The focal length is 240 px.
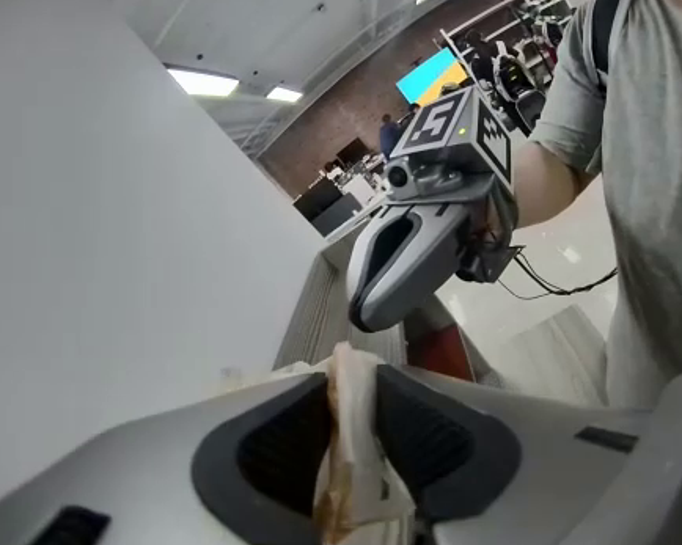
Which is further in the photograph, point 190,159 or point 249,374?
point 190,159

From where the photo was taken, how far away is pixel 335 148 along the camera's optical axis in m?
4.397

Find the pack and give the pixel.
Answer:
(349, 475)

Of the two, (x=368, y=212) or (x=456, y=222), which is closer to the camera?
(x=456, y=222)

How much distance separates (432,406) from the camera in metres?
0.069

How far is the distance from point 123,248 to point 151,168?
4.81 inches

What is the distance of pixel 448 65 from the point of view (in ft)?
10.349

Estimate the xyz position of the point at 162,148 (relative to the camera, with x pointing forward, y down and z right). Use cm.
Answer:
(25.1, -16.6, -24.5)

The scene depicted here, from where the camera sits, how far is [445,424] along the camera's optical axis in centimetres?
6.5

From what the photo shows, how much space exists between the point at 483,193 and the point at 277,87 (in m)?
3.261

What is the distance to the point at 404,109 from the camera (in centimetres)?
385.1

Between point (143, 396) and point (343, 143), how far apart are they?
4.990 metres

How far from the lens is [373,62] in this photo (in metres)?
3.449

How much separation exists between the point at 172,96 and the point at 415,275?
49.1 centimetres

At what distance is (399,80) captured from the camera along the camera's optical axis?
3.481m

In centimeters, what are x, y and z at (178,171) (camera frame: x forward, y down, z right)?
(26.3, -13.2, -21.9)

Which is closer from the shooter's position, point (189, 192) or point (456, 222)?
point (456, 222)

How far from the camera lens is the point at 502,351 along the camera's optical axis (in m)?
0.660
